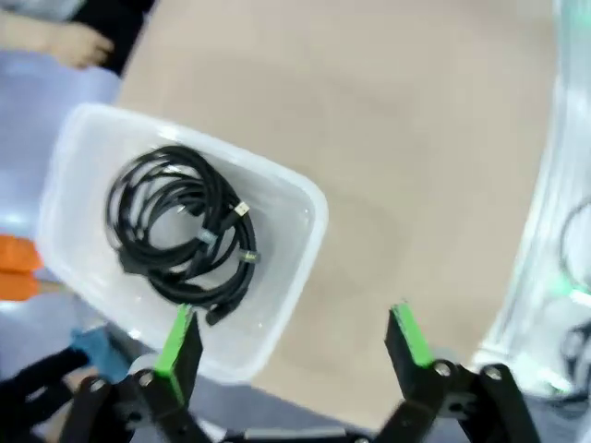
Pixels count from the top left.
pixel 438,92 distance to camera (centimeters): 36
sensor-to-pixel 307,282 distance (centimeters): 40
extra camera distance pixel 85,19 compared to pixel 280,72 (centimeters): 9
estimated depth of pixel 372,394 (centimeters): 38
